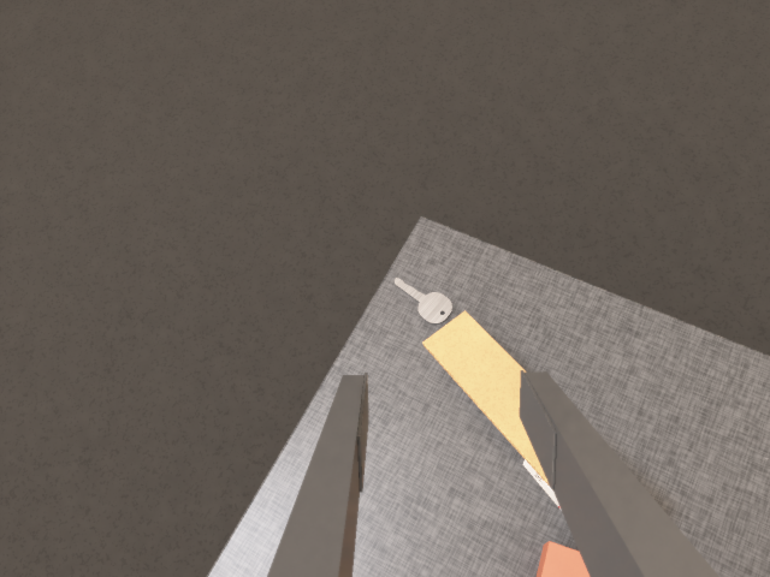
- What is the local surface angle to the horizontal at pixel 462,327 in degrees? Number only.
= 11
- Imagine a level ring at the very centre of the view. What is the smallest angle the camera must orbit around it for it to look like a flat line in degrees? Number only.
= 64
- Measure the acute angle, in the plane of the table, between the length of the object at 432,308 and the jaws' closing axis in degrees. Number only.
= 42
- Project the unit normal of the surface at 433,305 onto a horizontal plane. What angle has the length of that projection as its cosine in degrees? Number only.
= 89
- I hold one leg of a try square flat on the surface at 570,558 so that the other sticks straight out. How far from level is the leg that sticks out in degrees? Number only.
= 90
